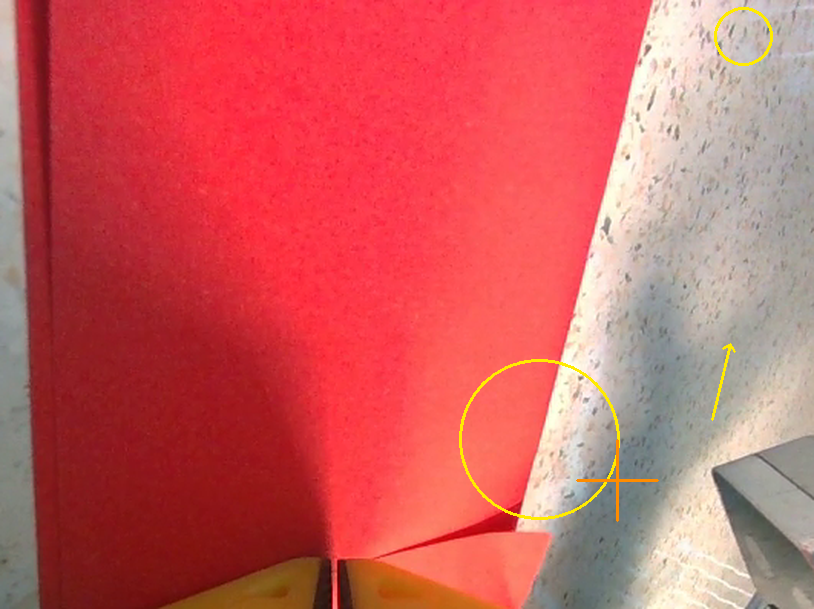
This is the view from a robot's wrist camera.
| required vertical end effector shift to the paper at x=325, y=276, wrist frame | 4.8 centimetres up |
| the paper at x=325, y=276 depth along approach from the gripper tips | 0.8 centimetres |
